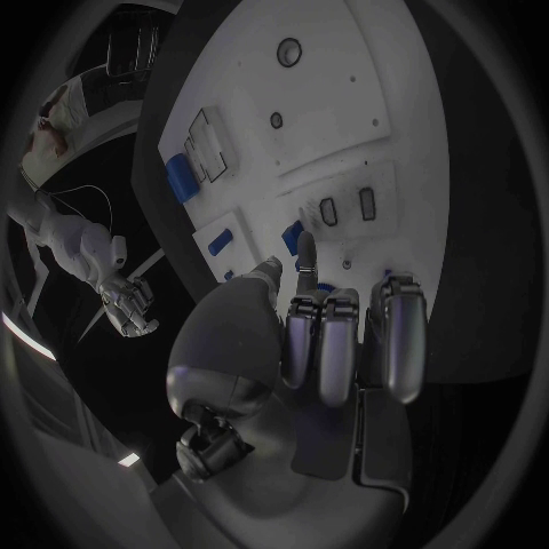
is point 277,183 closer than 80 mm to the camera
No
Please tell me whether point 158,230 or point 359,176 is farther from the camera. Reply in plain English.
Looks like point 158,230.
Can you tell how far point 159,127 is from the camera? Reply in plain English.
It's roughly 202 mm from the lens.
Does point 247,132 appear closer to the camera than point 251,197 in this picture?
Yes
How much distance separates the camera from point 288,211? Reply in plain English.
160 mm, roughly.
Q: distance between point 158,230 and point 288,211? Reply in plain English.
They're about 487 mm apart.
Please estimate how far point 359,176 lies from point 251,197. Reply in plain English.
Estimated: 126 mm.
